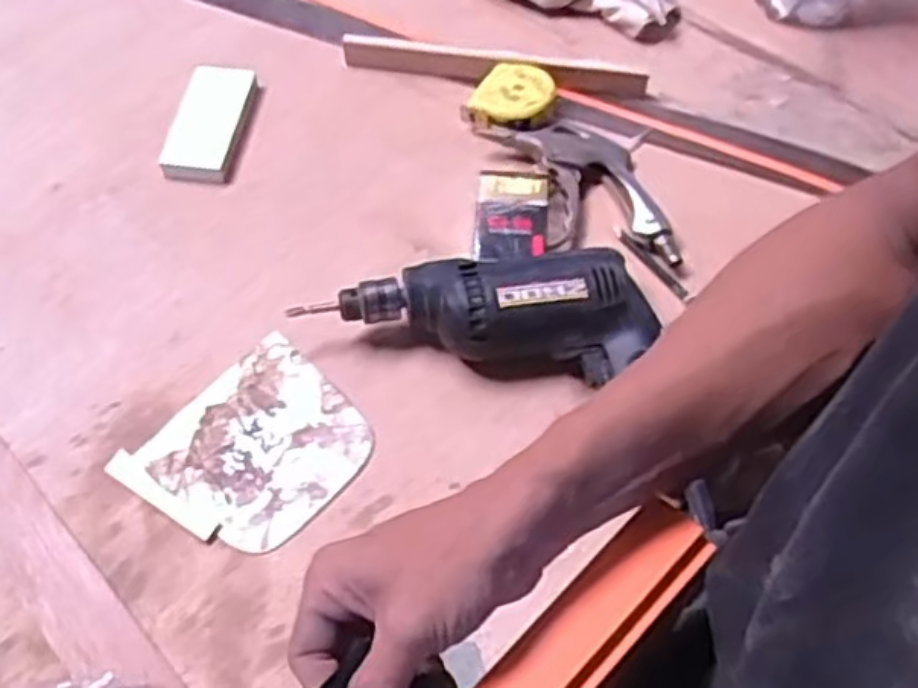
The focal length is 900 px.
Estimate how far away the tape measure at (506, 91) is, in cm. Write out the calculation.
Edge pixels: (469, 95), (558, 95)
Real span ≈ 7.7 cm
Apparent span = 558 − 469 = 89 px
Depth = focal length × real span / apparent span = 900 × 7.7 / 89 = 77.9 cm
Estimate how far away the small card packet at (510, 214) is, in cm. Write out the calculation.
Edge pixels: (510, 169), (510, 258)
Real span ≈ 7.1 cm
Apparent span = 258 − 169 = 89 px
Depth = focal length × real span / apparent span = 900 × 7.1 / 89 = 71.8 cm
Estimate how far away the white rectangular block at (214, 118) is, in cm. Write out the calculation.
Edge pixels: (228, 66), (189, 181)
Real span ≈ 10.9 cm
Apparent span = √((228 − 189)² + (181 − 66)²) = 121 px
Depth = focal length × real span / apparent span = 900 × 10.9 / 121 = 81.1 cm
